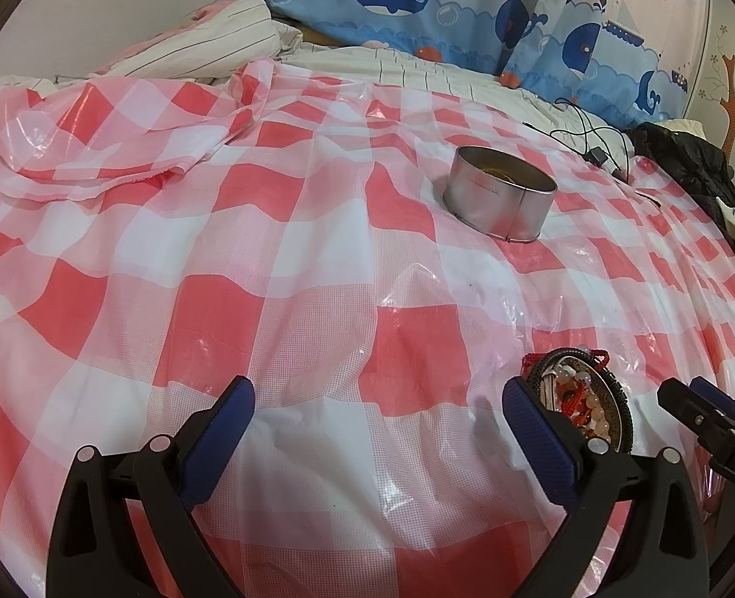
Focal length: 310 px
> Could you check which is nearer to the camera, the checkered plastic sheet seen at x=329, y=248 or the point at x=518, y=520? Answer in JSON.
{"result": "point at x=518, y=520"}
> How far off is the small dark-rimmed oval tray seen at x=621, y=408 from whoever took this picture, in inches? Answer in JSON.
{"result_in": 4.6}
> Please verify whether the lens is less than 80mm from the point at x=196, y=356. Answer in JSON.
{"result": false}
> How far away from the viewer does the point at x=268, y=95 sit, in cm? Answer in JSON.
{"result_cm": 34.3}
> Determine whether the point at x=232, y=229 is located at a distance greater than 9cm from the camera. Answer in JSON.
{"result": true}
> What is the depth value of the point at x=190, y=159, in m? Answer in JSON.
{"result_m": 0.188}
